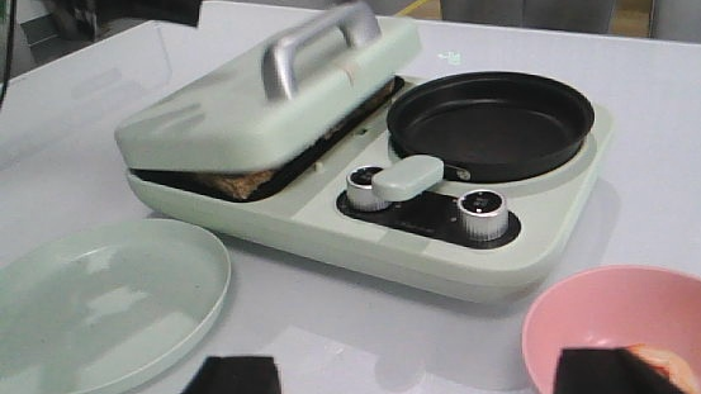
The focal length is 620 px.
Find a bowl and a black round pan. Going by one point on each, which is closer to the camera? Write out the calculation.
Bowl: pixel (615, 305), depth ≈ 37.0 cm
Black round pan: pixel (500, 127), depth ≈ 53.0 cm
Compare the depths: 37.0 < 53.0
Closer to the camera: bowl
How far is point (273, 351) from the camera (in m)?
0.41
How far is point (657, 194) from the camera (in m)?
0.53
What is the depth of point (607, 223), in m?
0.50
